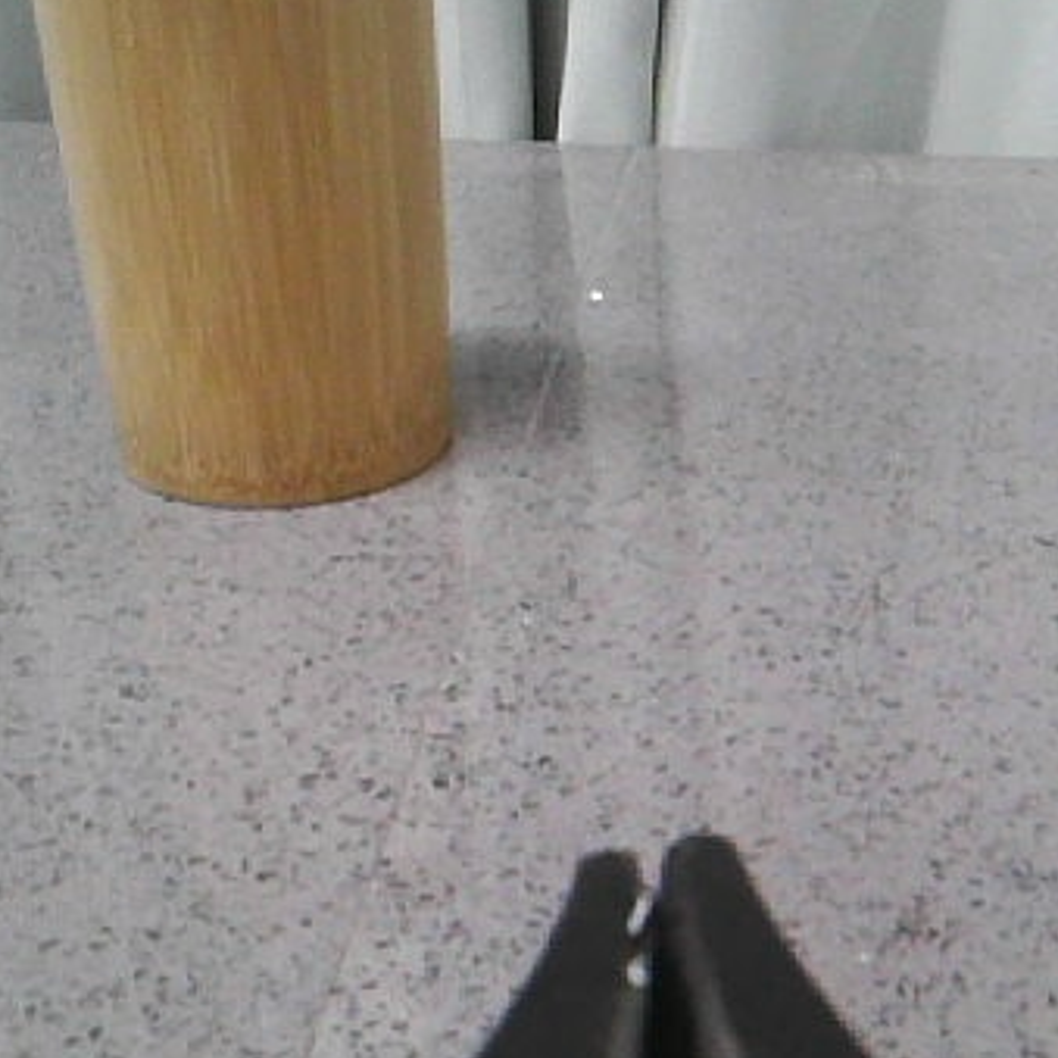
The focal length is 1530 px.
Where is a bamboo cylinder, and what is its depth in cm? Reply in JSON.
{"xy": [241, 179], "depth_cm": 30.9}
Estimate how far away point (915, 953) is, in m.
0.223
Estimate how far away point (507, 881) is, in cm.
23.6
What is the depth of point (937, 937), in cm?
22.6
